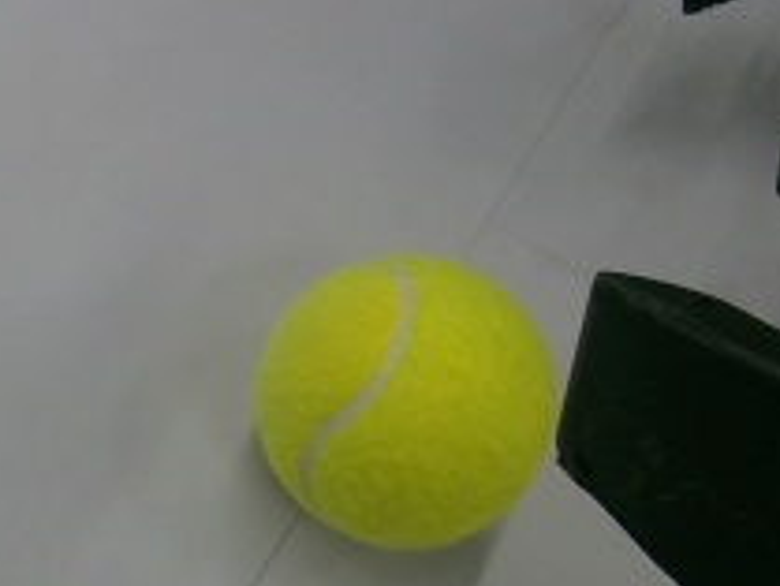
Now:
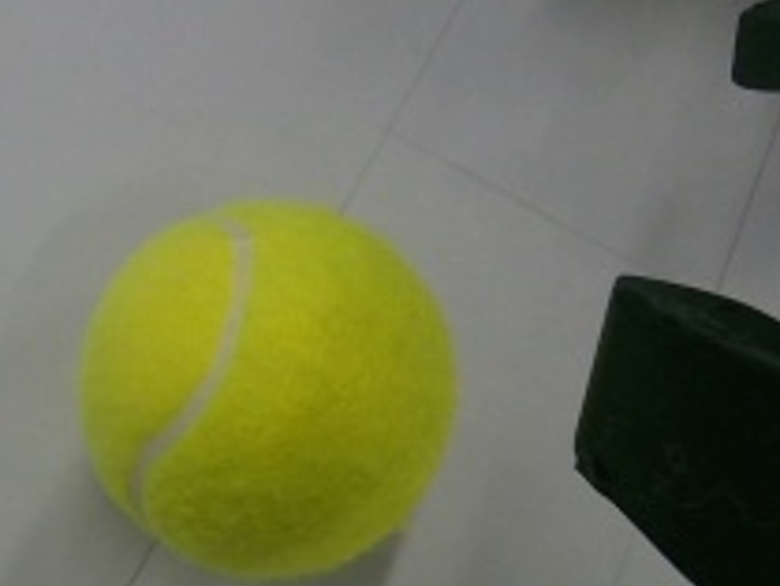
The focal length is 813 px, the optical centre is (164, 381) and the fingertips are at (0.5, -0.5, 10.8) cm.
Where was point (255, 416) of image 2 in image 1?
[415, 404]
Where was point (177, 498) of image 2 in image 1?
[346, 466]
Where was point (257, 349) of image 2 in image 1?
[418, 355]
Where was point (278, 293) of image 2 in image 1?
[435, 317]
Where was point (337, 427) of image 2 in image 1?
[475, 417]
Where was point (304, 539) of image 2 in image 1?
[440, 506]
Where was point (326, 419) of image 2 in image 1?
[467, 411]
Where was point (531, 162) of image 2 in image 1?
[608, 252]
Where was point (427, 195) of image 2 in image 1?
[520, 273]
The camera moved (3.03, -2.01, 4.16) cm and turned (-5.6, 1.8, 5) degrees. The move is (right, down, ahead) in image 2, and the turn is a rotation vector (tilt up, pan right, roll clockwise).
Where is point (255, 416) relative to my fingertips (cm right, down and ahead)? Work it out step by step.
In image 1: (415, 404)
Lens distortion: small
Corrected for the turn = (415, 404) rotated by (5.6, -1.8, -5) degrees = (386, 304)
Shift in x = 386 - 255 = 131 px
Pixels from centre = 386 - 164 = 222 px
Depth = (focal length · move right - pixels from centre · move ahead) / shift = (813 · 3.03 - 222 · 4.16) / 131 = (2463.39 - 923.52) / 131 = 1539.87 / 131 = 11.8 cm
Right of the camera = (x - centre x) · depth / focal length = (255 - 164) · 11.8 / 813 = 1.3 cm
Down from the camera = (y - centre y) · depth / focal length = (416 - 381) · 11.8 / 813 = 0.5 cm
From the fingertips = (right, down, depth) - fingertips = (1.3, 0.5, 11.8) - (0.5, -0.5, 10.8) = (0.8, 1.0, 1.0) cm
Between the fingers? maybe
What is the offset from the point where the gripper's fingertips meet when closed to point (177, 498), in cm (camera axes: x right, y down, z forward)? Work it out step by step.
In image 1: (346, 466)
Lens distortion: small
Corrected for the turn = (346, 466) rotated by (5.6, -1.8, -5) degrees = (322, 371)
Shift in x = 322 - 177 = 145 px
Pixels from centre = 322 - 164 = 158 px
Depth = (focal length · move right - pixels from centre · move ahead) / shift = (813 · 3.03 - 158 · 4.16) / 145 = (2463.39 - 657.28) / 145 = 1806.11 / 145 = 12.5 cm
Right of the camera = (x - centre x) · depth / focal length = (177 - 164) · 12.5 / 813 = 0.2 cm
Down from the camera = (y - centre y) · depth / focal length = (498 - 381) · 12.5 / 813 = 1.8 cm
From the fingertips = (right, down, depth) - fingertips = (0.2, 1.8, 12.5) - (0.5, -0.5, 10.8) = (-0.3, 2.3, 1.7) cm
Between the fingers? no
